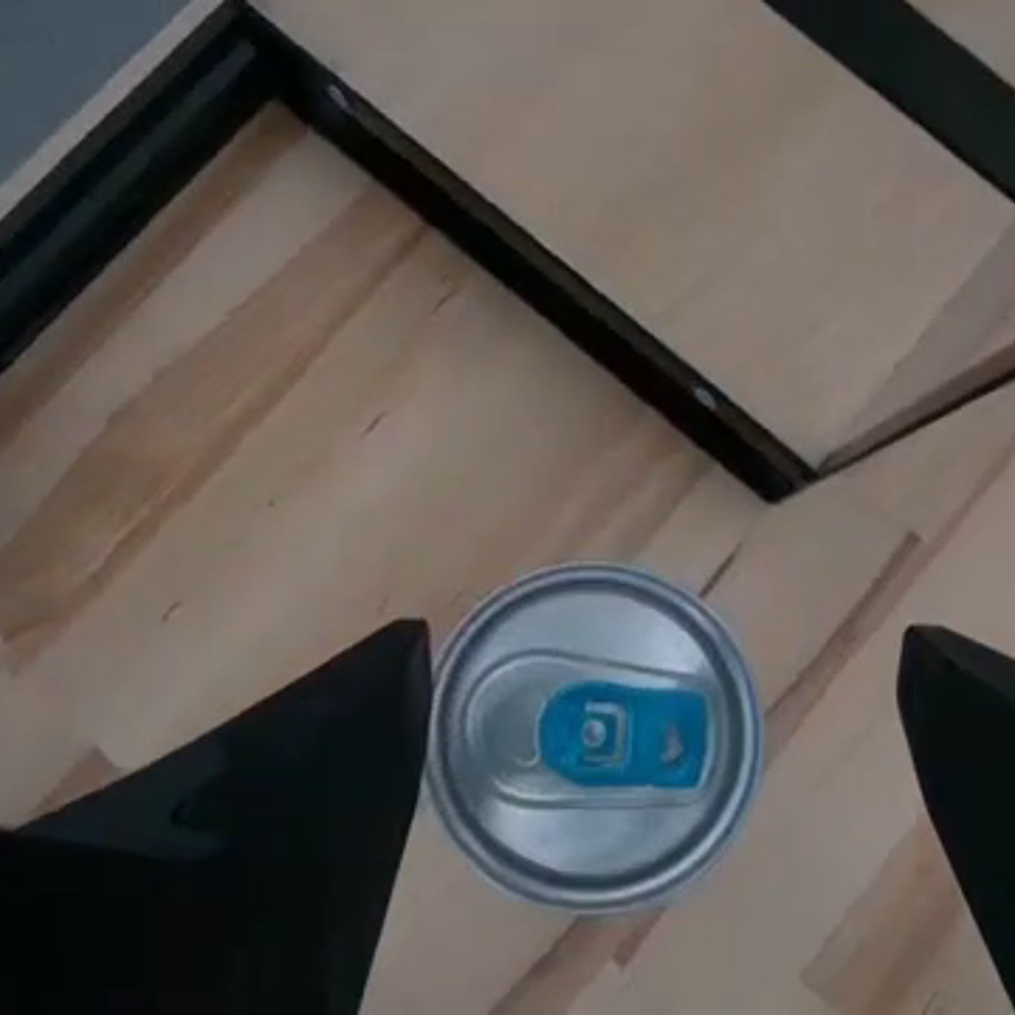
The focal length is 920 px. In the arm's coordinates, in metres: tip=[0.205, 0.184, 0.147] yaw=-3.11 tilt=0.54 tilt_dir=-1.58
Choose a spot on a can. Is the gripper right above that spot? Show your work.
Can: pixel (596, 717)
Where the gripper would land: (673, 679)
Offset right in the image ≈ -0.011 m
Offset up in the image ≈ -0.006 m
Image right, in the arm's axes = (cos(yaw), sin(yaw)) = (cos(-3.11), sin(-3.11)) = (-1.000, -0.032)
Image up, in the arm's axes = (-sin(yaw), cos(yaw)) = (0.032, -1.000)
Move = offset right × image right + offset up × image up = -0.011 × (-1.000, -0.032) + (-0.006) × (0.032, -1.000) = (0.011, 0.006) m
Goal = tip + move = (0.205, 0.184) + (0.011, 0.006) = (0.216, 0.190) m
Distance to move = √(0.011² + 0.006²) = 0.013 m
Lined up (within 0.02 m)? 0.013 < 0.02, so yes
